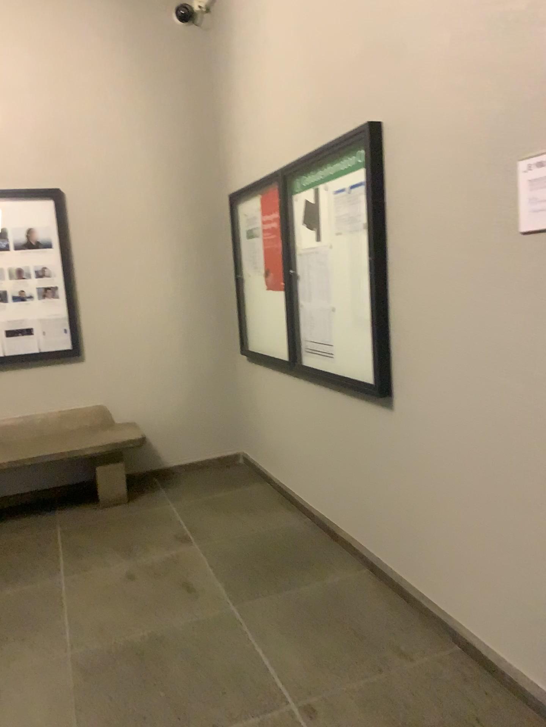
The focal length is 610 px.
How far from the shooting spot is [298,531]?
339 cm

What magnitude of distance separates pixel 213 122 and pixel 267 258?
4.42 feet

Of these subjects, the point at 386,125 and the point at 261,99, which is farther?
the point at 261,99

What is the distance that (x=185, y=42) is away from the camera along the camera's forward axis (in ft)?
13.9

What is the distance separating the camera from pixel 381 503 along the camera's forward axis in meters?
2.79

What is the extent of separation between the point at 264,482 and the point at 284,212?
189 cm

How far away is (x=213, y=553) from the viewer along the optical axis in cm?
317

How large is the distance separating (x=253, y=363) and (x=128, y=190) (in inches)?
58.7

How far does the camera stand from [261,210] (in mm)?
3783

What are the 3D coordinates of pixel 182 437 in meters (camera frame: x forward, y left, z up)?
(4.54, 0.67, -0.61)

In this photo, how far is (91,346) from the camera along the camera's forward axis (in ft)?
13.9

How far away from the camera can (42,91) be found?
3.97 meters

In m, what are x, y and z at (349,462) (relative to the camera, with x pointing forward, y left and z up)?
(3.06, -0.39, -0.54)

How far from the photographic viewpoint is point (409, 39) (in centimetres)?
220

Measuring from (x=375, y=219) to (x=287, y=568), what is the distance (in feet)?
5.60

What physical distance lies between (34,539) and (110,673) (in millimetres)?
1494

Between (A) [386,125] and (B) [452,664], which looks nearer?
(B) [452,664]

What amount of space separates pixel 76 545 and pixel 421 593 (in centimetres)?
193

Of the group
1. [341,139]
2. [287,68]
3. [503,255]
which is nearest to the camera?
[503,255]

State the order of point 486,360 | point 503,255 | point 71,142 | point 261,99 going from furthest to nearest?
point 71,142
point 261,99
point 486,360
point 503,255

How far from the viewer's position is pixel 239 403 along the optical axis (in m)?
4.67

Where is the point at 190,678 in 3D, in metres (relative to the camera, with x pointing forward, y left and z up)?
(2.20, 0.29, -1.17)
